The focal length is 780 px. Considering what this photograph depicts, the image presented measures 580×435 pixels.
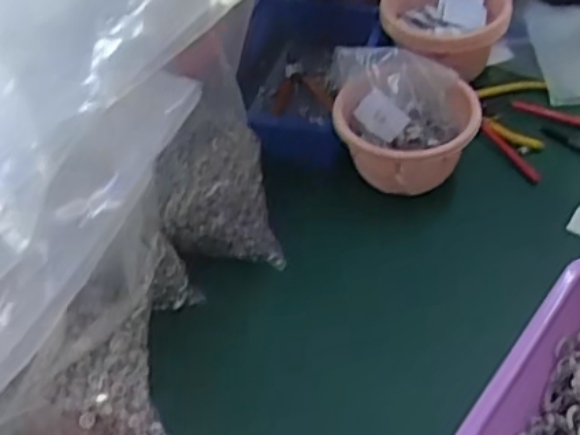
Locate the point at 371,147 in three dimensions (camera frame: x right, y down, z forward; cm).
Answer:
(8.7, -7.5, 82.9)

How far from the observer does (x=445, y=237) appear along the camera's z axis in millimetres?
861

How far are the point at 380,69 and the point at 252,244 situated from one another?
0.24m

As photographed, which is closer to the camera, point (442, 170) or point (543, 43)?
point (442, 170)

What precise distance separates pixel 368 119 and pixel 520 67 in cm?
29.1

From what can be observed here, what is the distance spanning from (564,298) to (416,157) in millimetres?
218

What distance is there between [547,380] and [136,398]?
1.161 ft

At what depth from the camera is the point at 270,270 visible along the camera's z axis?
32.06 inches

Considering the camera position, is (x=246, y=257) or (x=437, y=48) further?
(x=437, y=48)

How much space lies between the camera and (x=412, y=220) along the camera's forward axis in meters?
0.86

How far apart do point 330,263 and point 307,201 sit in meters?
0.07

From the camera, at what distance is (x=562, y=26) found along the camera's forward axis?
1.04 meters

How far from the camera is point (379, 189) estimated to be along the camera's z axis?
86.8 cm

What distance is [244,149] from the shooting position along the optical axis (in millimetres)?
820

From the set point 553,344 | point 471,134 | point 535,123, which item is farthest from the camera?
point 535,123

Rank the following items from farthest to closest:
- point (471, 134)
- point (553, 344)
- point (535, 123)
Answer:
point (535, 123)
point (471, 134)
point (553, 344)

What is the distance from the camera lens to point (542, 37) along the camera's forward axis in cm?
103.1

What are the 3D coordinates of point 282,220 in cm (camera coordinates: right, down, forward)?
(-0.8, 0.4, 83.2)

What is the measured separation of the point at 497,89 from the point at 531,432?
0.50 m

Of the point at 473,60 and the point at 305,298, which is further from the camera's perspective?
the point at 473,60

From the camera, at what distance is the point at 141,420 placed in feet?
2.24

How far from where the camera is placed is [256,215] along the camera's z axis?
2.671 ft

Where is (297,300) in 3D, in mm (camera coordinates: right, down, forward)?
(8, 87, 818)
